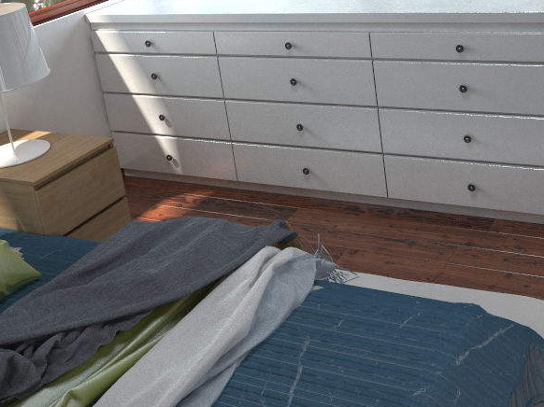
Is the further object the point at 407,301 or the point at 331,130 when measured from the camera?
the point at 331,130

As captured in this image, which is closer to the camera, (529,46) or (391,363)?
(391,363)

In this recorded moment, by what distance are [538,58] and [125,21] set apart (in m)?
1.97

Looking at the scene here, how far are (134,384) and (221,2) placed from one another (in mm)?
2144

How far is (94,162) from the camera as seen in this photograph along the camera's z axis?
3306mm

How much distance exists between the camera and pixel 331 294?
97.9 inches

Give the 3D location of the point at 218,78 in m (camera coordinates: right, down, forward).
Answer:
(-0.25, -0.57, 3.74)

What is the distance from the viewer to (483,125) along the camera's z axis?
3.16 meters

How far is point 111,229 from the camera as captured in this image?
3.44 m

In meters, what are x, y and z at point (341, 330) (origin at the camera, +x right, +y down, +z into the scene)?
(0.19, 0.34, 2.32)

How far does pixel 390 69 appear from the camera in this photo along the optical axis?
3.26 m

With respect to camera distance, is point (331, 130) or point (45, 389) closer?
point (45, 389)

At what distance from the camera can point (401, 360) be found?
2159 millimetres

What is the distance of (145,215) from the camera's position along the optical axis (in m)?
3.91

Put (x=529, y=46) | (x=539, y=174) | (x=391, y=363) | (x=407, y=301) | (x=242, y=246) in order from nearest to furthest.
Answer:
(x=391, y=363)
(x=407, y=301)
(x=242, y=246)
(x=529, y=46)
(x=539, y=174)

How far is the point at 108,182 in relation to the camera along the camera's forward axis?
11.1ft

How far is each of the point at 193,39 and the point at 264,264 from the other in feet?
5.03

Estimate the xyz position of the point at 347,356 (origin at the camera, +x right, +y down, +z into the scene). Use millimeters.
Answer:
(197, 387, 2214)

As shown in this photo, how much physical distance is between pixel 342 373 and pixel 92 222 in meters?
1.52

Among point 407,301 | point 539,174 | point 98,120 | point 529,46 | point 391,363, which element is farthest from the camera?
point 98,120

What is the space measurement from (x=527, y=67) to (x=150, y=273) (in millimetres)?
1555

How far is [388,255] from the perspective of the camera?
323 cm

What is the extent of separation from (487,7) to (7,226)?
6.62 feet
